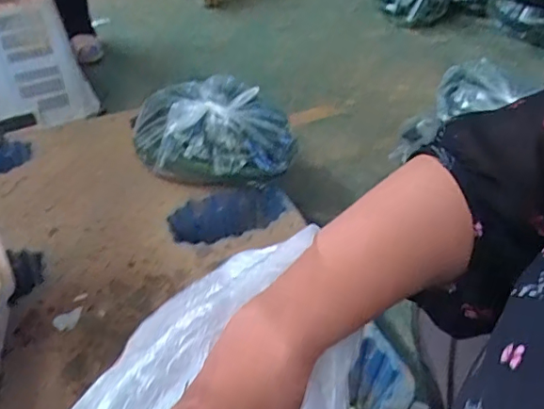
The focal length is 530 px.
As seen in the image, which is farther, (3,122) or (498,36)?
(498,36)

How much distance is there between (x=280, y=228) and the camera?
1.030 m

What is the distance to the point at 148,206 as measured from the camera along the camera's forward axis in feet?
3.557

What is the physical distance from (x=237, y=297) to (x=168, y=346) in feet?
0.136

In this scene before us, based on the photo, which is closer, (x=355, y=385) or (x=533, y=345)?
(x=533, y=345)

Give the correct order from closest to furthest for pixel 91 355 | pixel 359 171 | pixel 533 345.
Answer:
pixel 533 345
pixel 91 355
pixel 359 171

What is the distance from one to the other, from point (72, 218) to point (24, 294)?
17.9cm

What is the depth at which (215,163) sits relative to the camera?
3.444 ft

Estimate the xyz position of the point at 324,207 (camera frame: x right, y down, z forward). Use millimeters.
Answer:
(139, 9, 1409)

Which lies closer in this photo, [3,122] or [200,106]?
[200,106]

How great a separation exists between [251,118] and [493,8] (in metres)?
1.738

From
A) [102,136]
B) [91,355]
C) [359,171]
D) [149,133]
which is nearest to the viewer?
[91,355]

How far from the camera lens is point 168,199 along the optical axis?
1.099 m

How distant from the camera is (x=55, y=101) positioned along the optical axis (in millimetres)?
1529

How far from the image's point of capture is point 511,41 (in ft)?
7.255

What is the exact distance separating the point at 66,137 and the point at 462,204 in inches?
47.68

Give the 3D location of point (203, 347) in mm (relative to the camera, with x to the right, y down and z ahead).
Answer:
(-29, 60, 224)

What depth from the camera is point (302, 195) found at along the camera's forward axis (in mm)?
1393

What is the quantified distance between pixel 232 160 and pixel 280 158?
0.097 metres

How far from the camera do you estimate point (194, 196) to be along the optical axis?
1103mm

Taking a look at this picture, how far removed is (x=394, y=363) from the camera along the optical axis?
0.789 m

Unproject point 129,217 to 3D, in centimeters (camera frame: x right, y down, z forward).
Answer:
(-28.2, 2.5, 105.0)

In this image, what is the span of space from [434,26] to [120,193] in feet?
5.630
